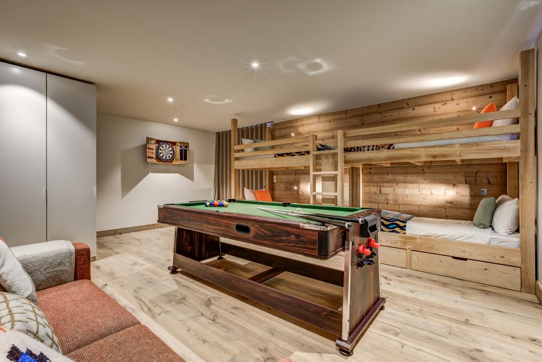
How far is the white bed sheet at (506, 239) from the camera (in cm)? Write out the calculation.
Edge pixels: (490, 237), (519, 241)
True size ≈ 31.3 cm
Size in pixels = √((519 − 490)² + (241 − 237)²) = 29 px
Focal length ≈ 250 px
Depth = focal length × true size ÷ size in pixels = 250 × 31.3 ÷ 29 = 269.8 cm
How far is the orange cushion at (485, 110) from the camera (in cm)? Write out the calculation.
Edge pixels: (493, 101), (479, 128)
True size ≈ 34.7 cm
Size in pixels = √((493 − 479)² + (128 − 101)²) = 30 px
Depth = focal length × true size ÷ size in pixels = 250 × 34.7 ÷ 30 = 289.2 cm
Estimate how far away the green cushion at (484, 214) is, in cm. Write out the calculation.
Edge pixels: (488, 196), (480, 228)
True size ≈ 38.9 cm
Size in pixels = √((488 − 480)² + (228 − 196)²) = 33 px
Depth = focal length × true size ÷ size in pixels = 250 × 38.9 ÷ 33 = 294.7 cm
